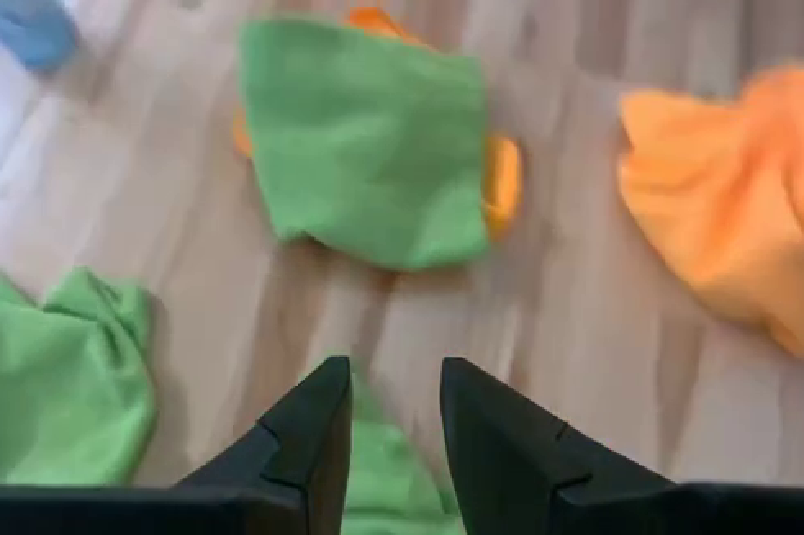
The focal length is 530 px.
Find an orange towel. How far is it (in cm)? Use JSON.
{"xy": [749, 170], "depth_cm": 31.6}
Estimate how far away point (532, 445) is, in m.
0.07
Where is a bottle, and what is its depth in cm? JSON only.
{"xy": [25, 18], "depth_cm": 38.3}
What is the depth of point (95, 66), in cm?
42.9
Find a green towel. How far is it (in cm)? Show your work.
Pixel: (362, 102)
Edges: (254, 146), (483, 141)
Apparent span = √((483 − 254)² + (146 − 141)²) = 229 px
Real span ≈ 16.0 cm
Depth = focal length × real span / apparent span = 530 × 16.0 / 229 = 37.0 cm
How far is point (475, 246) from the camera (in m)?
0.34
